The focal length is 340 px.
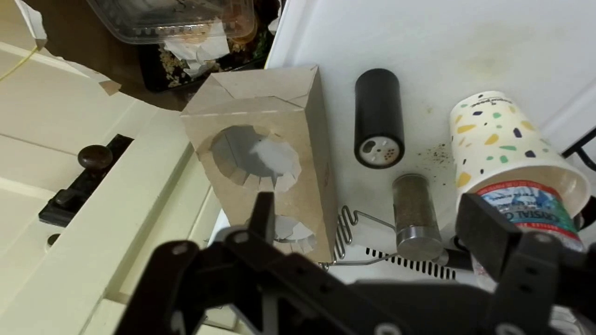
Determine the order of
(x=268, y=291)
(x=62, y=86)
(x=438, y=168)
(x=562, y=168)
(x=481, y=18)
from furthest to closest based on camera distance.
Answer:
1. (x=62, y=86)
2. (x=438, y=168)
3. (x=481, y=18)
4. (x=562, y=168)
5. (x=268, y=291)

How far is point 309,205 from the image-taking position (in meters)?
0.34

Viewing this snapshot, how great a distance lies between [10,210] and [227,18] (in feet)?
1.63

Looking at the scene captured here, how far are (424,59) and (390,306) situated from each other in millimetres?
263

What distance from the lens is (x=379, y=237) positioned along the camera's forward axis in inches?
19.05

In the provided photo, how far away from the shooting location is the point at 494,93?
306mm

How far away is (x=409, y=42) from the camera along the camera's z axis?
290mm

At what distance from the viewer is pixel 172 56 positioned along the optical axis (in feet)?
1.91

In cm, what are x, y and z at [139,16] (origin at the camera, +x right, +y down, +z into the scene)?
(-25.2, -23.9, 53.5)

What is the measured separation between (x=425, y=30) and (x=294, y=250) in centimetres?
26.8

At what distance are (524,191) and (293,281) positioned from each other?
0.20m

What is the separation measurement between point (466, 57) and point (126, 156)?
521 mm

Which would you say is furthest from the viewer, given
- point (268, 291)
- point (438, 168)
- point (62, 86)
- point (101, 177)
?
point (62, 86)

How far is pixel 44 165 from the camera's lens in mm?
654

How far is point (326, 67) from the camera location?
1.037 ft

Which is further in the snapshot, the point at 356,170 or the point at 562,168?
the point at 356,170

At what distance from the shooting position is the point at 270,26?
0.46m

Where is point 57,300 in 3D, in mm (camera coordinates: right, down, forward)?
(-289, 156, 406)

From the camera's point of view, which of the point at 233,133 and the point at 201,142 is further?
the point at 233,133

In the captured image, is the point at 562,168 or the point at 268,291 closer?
the point at 268,291

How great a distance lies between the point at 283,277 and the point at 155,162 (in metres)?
0.55

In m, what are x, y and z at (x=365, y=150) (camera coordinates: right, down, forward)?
(0.050, -0.014, 0.261)

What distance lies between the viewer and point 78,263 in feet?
1.45
